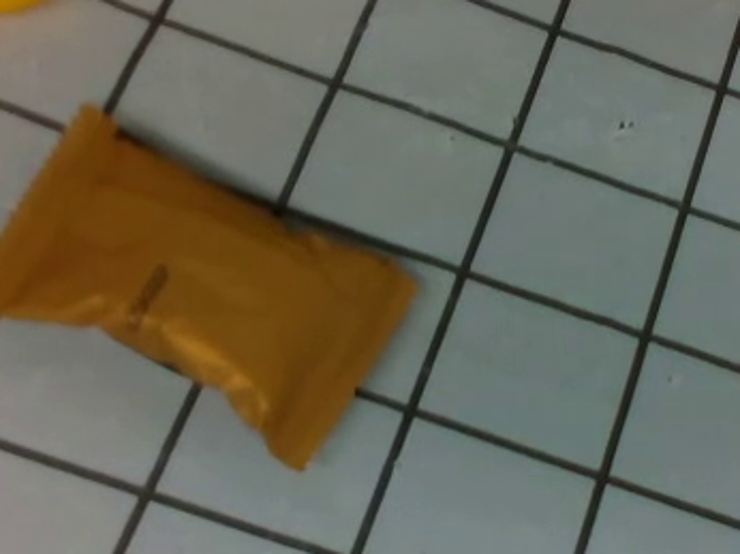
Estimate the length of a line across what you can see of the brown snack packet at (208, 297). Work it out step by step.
Real span ~ 8.8 cm
Edges: (21, 201), (361, 376)
Span in pixels = sqrt((361 - 21)**2 + (376 - 201)**2) = 382 px
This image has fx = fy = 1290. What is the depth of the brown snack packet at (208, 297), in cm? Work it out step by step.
Depth = focal length * real span / span in pixels = 1290 * 8.8 / 382 = 29.7 cm
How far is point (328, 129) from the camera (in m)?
0.33
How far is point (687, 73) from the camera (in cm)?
35.7
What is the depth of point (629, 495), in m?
0.31
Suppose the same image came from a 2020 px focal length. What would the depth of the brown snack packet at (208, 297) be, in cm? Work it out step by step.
Depth = focal length * real span / span in pixels = 2020 * 8.8 / 382 = 46.5 cm
